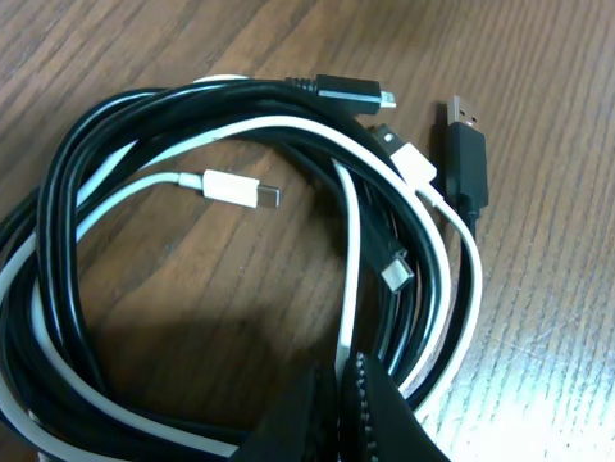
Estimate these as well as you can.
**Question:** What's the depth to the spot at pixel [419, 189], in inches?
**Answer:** 5.1 inches

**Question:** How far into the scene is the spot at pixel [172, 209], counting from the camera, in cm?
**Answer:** 13.7 centimetres

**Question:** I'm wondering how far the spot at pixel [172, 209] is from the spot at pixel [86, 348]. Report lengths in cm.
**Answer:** 4.7 centimetres

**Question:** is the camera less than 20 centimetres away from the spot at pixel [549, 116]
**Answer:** yes

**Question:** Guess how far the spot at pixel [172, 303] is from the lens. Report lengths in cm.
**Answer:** 12.9 centimetres

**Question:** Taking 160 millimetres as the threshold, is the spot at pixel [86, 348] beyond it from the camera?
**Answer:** no

